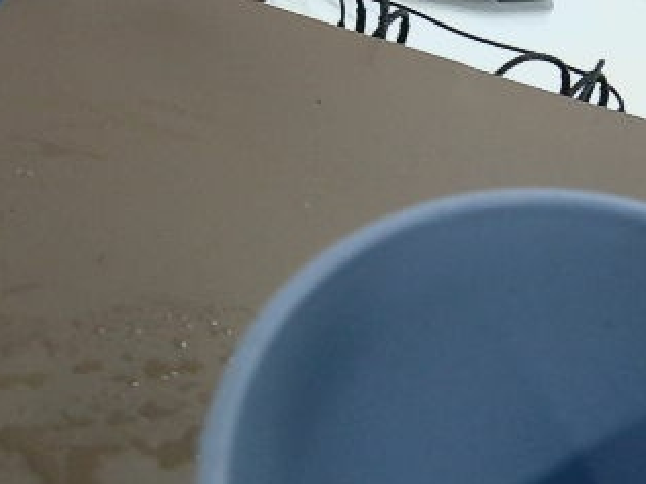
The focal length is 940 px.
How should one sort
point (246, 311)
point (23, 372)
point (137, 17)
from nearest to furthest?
point (23, 372)
point (246, 311)
point (137, 17)

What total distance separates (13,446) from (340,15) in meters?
0.491

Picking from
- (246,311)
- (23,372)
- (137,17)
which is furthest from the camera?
(137,17)

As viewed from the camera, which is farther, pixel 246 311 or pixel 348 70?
pixel 348 70

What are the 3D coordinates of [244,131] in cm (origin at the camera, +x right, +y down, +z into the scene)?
(-4.1, -5.8, 49.7)

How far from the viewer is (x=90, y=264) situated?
0.419 meters

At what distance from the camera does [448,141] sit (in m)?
0.526

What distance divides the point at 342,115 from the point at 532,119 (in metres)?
0.120

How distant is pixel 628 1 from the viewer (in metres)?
0.896

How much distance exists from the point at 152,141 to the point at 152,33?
88 millimetres

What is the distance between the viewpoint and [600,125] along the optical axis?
1.860ft

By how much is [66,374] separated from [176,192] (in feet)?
0.364

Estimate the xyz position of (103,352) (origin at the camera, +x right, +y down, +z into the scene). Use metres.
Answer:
(-0.087, 0.044, 0.392)

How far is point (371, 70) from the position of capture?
55.6 centimetres

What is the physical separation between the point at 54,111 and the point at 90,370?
15.3 cm

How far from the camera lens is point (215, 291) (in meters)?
0.423

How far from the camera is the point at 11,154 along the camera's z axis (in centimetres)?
45.3

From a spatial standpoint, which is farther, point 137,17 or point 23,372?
point 137,17

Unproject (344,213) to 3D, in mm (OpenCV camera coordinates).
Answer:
(11, -14, 472)

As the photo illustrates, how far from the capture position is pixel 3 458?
0.354 metres

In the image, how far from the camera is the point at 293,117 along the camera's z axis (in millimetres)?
513

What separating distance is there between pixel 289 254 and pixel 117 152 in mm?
99
